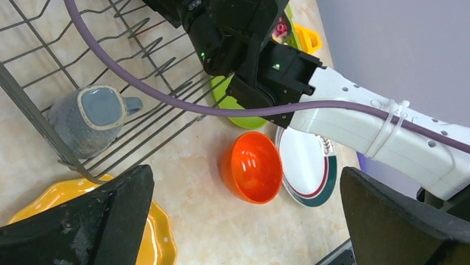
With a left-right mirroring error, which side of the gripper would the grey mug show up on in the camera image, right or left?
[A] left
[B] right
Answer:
B
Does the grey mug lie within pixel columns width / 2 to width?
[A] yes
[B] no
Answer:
B
